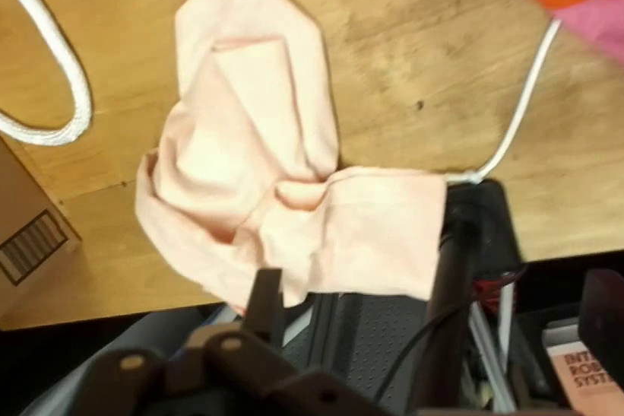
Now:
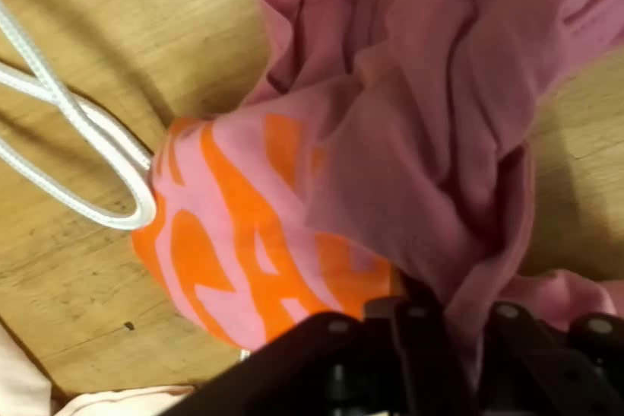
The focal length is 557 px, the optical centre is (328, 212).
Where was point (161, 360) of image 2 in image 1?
[429, 144]
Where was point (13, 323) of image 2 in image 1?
[336, 87]
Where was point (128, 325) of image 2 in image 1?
[419, 103]
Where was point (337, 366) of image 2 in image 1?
on the gripper
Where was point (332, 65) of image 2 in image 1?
out of view
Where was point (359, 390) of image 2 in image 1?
on the gripper
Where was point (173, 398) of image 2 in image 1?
[427, 181]
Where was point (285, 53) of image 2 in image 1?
out of view
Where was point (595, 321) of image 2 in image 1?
on the gripper
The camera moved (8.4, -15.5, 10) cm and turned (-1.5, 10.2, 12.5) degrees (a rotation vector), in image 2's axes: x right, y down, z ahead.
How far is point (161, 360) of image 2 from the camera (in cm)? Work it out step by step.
In image 1: (429, 144)
Lens distortion: small
With the camera's turn undone = (429, 144) rotated by (1.5, -10.2, -12.5) degrees = (311, 121)
Shift in y = 121 - 360 = -239 px
Pixels from centre = 121 - 212 = -91 px
Depth = (focal length * move down - pixels from centre * move ahead) / shift = (557 * (-15.5) - (-91) * 10) / (-239) = (-8633.5 - (-910)) / (-239) = -7723.5 / (-239) = 32.3 cm
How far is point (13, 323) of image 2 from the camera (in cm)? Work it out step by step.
In image 1: (336, 87)
Lens distortion: small
With the camera's turn undone = (336, 87) rotated by (1.5, -10.2, -12.5) degrees = (207, 82)
Shift in y = 82 - 323 = -241 px
Pixels from centre = 82 - 212 = -130 px
Depth = (focal length * move down - pixels from centre * move ahead) / shift = (557 * (-15.5) - (-130) * 10) / (-241) = (-8633.5 - (-1300)) / (-241) = -7333.5 / (-241) = 30.4 cm
